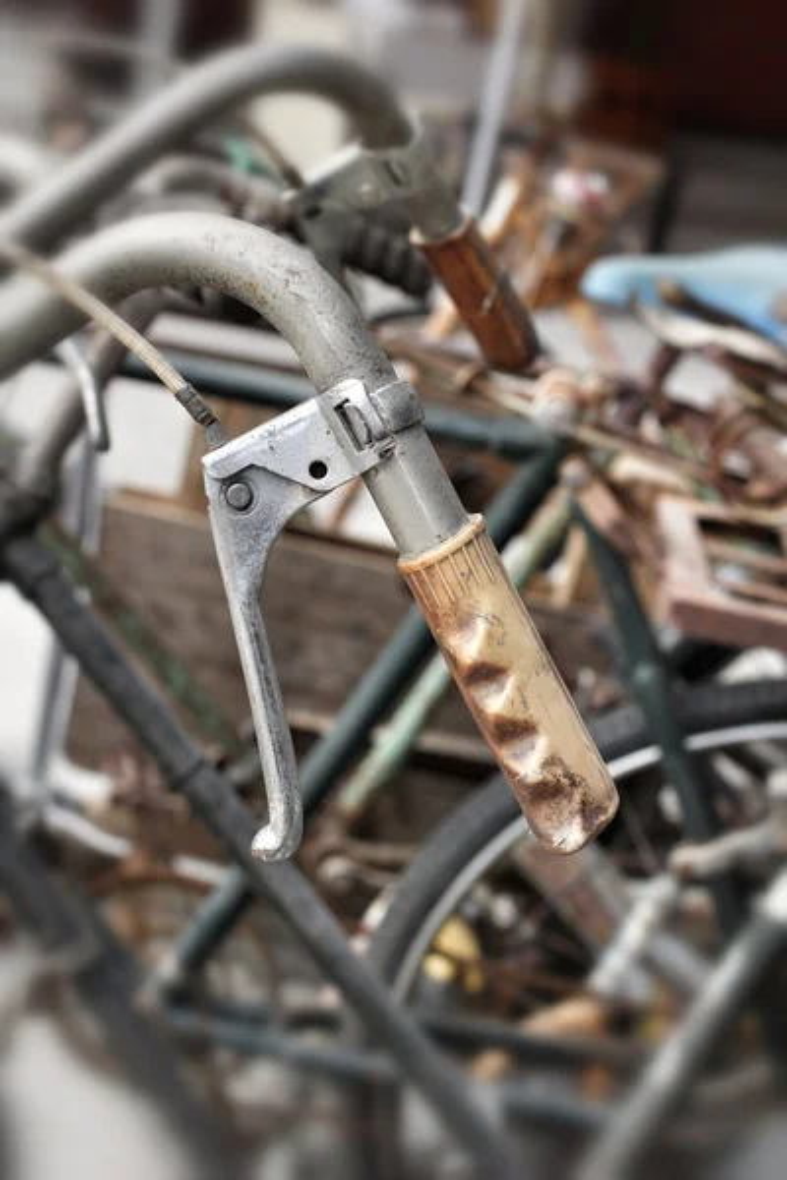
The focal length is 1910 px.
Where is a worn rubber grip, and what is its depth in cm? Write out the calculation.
Pixel: (514, 687)
Edge pixels: (443, 545), (585, 840)
Apparent size = √((585 − 443)² + (840 − 545)²) = 327 px
True size ≈ 10.3 cm
Depth = focal length × true size / apparent size = 1910 × 10.3 / 327 = 60.2 cm
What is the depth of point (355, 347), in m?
0.60
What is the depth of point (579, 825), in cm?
60.3
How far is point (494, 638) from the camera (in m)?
0.60
